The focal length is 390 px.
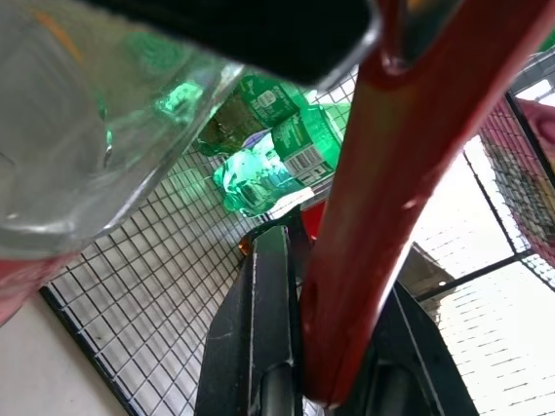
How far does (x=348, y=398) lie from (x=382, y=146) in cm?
4.3

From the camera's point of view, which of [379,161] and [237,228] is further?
[237,228]

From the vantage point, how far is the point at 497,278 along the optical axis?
1.342 ft

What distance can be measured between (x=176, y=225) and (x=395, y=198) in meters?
0.244

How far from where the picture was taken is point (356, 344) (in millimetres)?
60

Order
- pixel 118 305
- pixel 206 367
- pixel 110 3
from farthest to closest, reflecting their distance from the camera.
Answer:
pixel 118 305
pixel 206 367
pixel 110 3

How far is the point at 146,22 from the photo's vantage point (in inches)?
1.62

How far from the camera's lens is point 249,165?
33.9cm

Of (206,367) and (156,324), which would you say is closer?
(206,367)

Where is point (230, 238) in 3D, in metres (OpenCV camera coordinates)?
(-0.042, 0.027, 0.340)

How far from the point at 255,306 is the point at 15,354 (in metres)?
0.136

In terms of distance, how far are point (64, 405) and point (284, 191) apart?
0.739 feet

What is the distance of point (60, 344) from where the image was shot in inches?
6.49

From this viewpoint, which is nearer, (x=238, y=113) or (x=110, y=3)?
(x=110, y=3)

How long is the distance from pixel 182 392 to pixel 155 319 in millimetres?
42

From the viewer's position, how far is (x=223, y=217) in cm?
34.8

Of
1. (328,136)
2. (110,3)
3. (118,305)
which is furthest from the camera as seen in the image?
(328,136)

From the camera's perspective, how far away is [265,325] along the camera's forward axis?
65mm

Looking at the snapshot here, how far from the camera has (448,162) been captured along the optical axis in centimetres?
4.7

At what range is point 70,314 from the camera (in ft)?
0.568

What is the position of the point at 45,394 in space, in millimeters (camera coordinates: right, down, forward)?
(-94, 76, 151)

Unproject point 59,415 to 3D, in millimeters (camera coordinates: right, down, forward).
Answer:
(-89, 85, 152)

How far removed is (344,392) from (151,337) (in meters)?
0.168
